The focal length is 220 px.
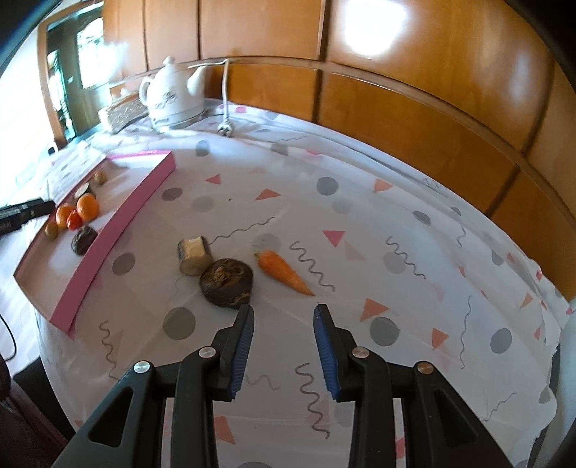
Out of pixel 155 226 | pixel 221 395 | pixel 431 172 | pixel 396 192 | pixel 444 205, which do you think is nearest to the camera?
pixel 221 395

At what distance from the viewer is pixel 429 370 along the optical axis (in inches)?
2.37

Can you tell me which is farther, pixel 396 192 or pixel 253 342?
pixel 396 192

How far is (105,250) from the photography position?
198 mm

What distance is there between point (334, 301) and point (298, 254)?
63mm

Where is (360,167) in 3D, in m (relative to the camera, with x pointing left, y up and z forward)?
(-0.124, 0.134, 0.320)

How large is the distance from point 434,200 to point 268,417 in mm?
367

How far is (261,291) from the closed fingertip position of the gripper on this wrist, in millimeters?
76

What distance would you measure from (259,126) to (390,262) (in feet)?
1.261

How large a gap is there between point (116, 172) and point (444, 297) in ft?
1.828

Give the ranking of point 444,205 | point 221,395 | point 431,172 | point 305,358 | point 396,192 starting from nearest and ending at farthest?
point 221,395
point 305,358
point 396,192
point 444,205
point 431,172

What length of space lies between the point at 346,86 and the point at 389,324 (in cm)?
38.4

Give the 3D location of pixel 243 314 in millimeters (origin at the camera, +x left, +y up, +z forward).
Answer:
(20, -31, 105)

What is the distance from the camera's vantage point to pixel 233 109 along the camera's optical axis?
1.455ft

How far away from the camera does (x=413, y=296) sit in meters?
0.208

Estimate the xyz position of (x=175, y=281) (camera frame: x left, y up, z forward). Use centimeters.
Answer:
(10.6, -3.0, 19.8)

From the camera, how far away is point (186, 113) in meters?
0.421

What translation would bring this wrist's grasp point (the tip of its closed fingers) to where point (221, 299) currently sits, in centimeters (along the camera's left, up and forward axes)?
(5.2, -0.4, 4.7)

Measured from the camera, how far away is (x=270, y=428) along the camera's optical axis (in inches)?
5.07

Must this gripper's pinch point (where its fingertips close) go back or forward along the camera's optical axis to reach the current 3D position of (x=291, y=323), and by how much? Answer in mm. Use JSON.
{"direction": "forward", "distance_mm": 57}

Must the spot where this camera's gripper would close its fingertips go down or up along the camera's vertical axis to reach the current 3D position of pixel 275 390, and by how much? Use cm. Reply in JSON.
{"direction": "down", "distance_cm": 7.3}

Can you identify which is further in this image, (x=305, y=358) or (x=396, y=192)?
(x=396, y=192)

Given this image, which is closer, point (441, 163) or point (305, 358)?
point (305, 358)

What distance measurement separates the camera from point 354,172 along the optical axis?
282 mm

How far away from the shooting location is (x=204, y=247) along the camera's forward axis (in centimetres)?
19.6

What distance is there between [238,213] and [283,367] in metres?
0.180

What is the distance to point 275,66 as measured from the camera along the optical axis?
0.341m
